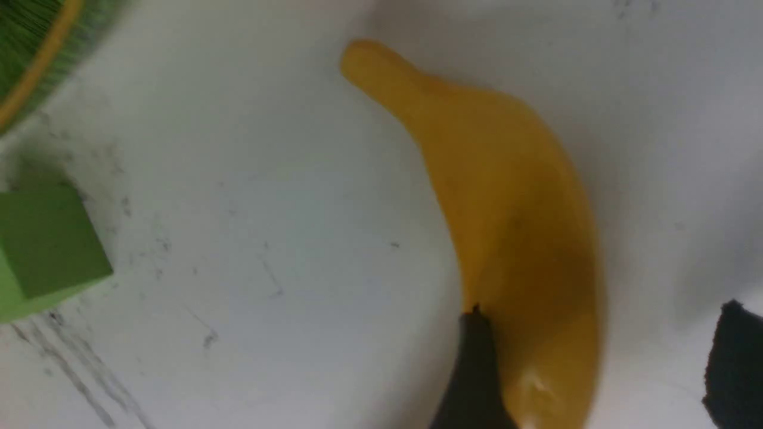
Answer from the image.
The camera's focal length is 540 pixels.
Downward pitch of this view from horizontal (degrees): 71°
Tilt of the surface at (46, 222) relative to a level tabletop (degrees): 89°
